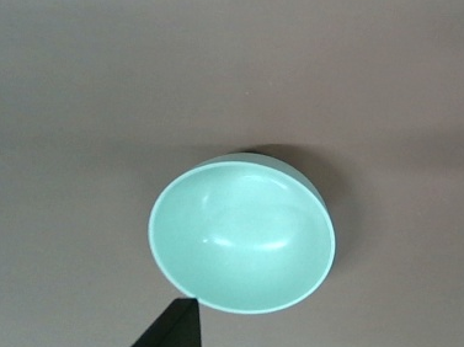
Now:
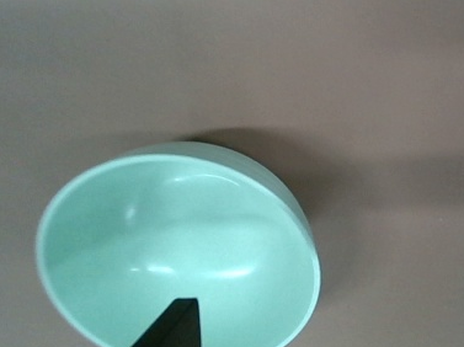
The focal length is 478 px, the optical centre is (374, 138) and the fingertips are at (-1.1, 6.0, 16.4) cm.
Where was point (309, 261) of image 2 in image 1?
[327, 238]
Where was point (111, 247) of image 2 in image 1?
[191, 225]
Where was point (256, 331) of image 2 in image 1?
[284, 287]
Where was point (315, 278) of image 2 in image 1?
[331, 249]
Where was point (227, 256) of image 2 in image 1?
[267, 234]
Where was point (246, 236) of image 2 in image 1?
[282, 221]
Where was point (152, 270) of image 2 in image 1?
[216, 242]
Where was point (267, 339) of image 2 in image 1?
[291, 292]
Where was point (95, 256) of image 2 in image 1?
[181, 230]
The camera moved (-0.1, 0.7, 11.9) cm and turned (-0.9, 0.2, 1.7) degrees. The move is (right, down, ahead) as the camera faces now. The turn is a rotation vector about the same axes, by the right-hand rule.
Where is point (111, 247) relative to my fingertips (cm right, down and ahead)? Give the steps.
Match in image 1: (191, 225)
Lens distortion: small
Without the rotation = (191, 225) rotated by (0.9, -0.2, -1.7) degrees = (192, 223)
Disparity in x = 192 - 111 = 81 px
Pixels from centre = 192 - 374 = -182 px
Depth = (focal length * move right - pixels from centre * move ahead) / disparity = (478 * (-0.1) - (-182) * 11.9) / 81 = (-47.8 - (-2165.8)) / 81 = 2118 / 81 = 26.1 cm
Right of the camera: about -14.5 cm
Down from the camera: about 6.1 cm
Offset = (right, down, depth) - fingertips = (-14.5, 6.1, 26.1) - (-1.1, 6.0, 16.4) = (-13.4, 0.1, 9.7) cm
Between the fingers? no
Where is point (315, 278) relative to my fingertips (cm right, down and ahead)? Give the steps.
Match in image 1: (331, 249)
Lens distortion: small
Without the rotation = (331, 249) rotated by (0.9, -0.2, -1.7) degrees = (333, 242)
Disparity in y = 242 - 278 = -36 px
Pixels from centre = 242 - 138 = 104 px
Depth = (focal length * move down - pixels from centre * move ahead) / disparity = (478 * 0.7 - 104 * 11.9) / (-36) = (334.6 - 1237.6) / (-36) = -903 / (-36) = 25.1 cm
Right of the camera = (x - centre x) * depth / focal length = (315 - 374) * 25.1 / 478 = -3.1 cm
Down from the camera = (y - centre y) * depth / focal length = (278 - 138) * 25.1 / 478 = 7.4 cm
Offset = (right, down, depth) - fingertips = (-3.1, 7.4, 25.1) - (-1.1, 6.0, 16.4) = (-2.0, 1.4, 8.7) cm
Between the fingers? no
